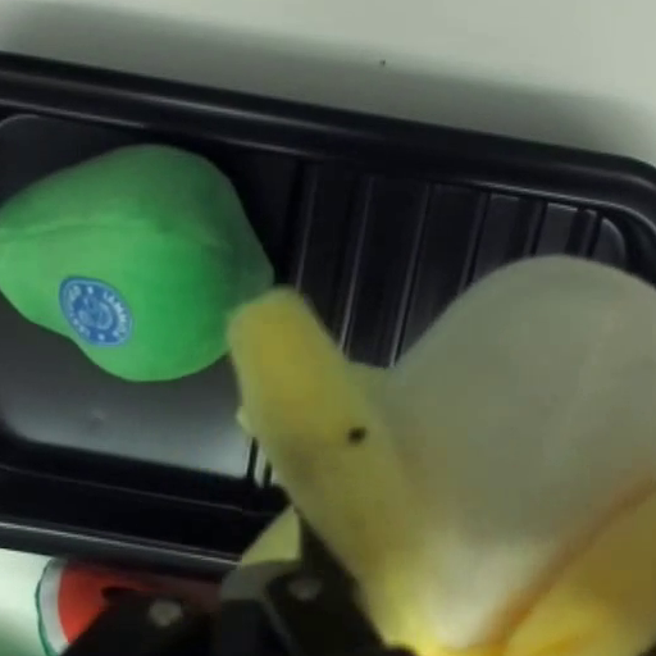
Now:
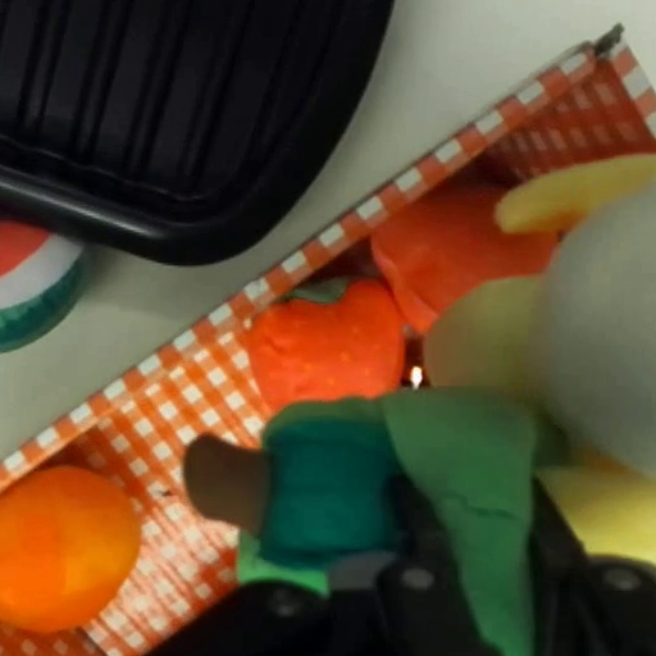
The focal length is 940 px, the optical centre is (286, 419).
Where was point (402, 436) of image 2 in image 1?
moved
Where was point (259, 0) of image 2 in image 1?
hidden
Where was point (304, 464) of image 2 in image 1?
moved
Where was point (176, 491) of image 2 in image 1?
out of view
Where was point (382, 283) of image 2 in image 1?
out of view
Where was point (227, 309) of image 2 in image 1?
out of view
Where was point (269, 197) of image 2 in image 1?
hidden
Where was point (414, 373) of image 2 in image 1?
out of view
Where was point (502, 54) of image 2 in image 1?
out of view
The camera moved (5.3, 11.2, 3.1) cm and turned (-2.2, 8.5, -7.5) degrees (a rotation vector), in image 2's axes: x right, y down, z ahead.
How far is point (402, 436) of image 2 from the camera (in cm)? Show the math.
Match in image 1: it moved, so can't triangulate
Depth ≈ 16.6 cm
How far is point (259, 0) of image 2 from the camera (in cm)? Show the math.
Match in image 1: hidden, so can't triangulate
Depth ≈ 28.4 cm
